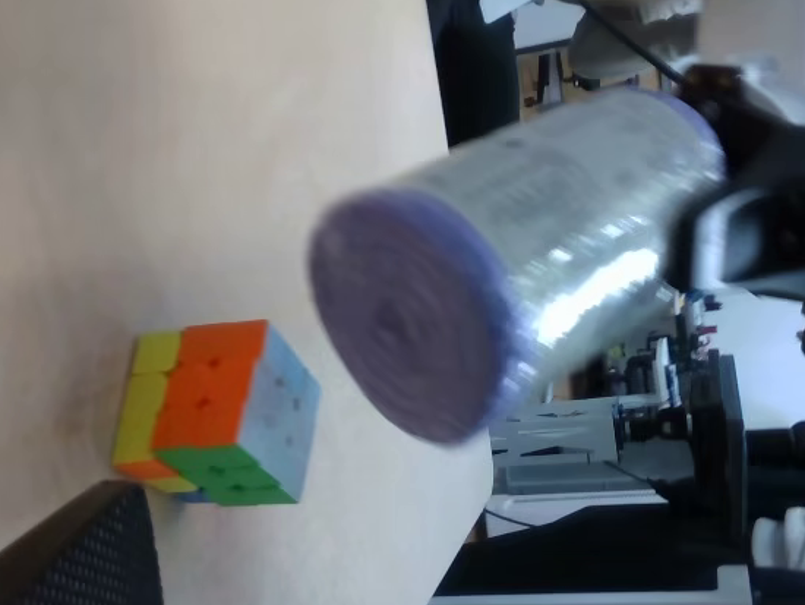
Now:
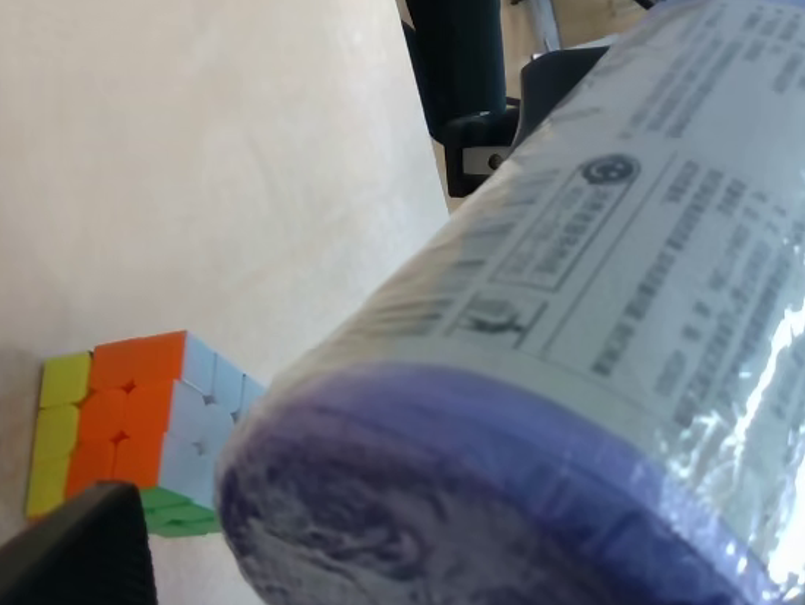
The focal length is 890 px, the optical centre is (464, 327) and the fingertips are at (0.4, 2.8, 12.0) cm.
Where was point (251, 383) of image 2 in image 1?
[311, 380]
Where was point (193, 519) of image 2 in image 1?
[253, 486]
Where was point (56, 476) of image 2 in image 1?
[143, 432]
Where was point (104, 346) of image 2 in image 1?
[194, 327]
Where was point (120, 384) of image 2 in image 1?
[207, 359]
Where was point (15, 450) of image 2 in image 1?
[108, 406]
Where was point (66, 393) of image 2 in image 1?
[157, 363]
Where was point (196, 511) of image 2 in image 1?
[259, 477]
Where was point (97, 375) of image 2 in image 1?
[186, 351]
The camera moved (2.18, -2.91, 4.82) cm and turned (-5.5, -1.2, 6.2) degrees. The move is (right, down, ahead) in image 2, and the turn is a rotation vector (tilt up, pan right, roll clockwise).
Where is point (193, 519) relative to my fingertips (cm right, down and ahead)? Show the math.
Same point in image 1: (253, 486)
Lens distortion: small
Corrected for the turn = (253, 486) rotated by (5.5, 1.2, -6.2) degrees = (289, 419)
Parallax in y = 419 − 519 = -100 px
Pixels from centre = 419 − 327 = 92 px
Depth = (focal length × move down − pixels from centre × move ahead) ÷ parallax = (890 × (-2.91) − 92 × 4.82) ÷ (-100) = (-2589.9 − 443.44) ÷ (-100) = -3033.34 ÷ (-100) = 30.3 cm
Right of the camera = (x − centre x) × depth ÷ focal length = (193 − 464) × 30.3 ÷ 890 = -9.2 cm
Down from the camera = (y − centre y) × depth ÷ focal length = (519 − 327) × 30.3 ÷ 890 = 6.5 cm
Offset = (right, down, depth) − fingertips = (-9.2, 6.5, 30.3) − (0.4, 2.8, 12.0) = (-9.6, 3.7, 18.3) cm
Between the fingers? no
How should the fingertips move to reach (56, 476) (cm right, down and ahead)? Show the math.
Same point in image 1: (143, 432)
Lens distortion: small
Corrected for the turn = (143, 432) rotated by (5.5, 1.2, -6.2) degrees = (175, 378)
Parallax in x = 175 − 56 = 119 px
Pixels from centre = 175 − 464 = -289 px
Depth = (focal length × move right − pixels from centre × move ahead) ÷ parallax = (890 × 2.18 − (-289) × 4.82) ÷ 119 = (1940.2 − (-1392.98)) ÷ 119 = 3333.18 ÷ 119 = 28.0 cm
Right of the camera = (x − centre x) × depth ÷ focal length = (56 − 464) × 28.0 ÷ 890 = -12.8 cm
Down from the camera = (y − centre y) × depth ÷ focal length = (476 − 327) × 28.0 ÷ 890 = 4.7 cm
Offset = (right, down, depth) − fingertips = (-12.8, 4.7, 28.0) − (0.4, 2.8, 12.0) = (-13.2, 1.9, 16.0) cm
Between the fingers? no
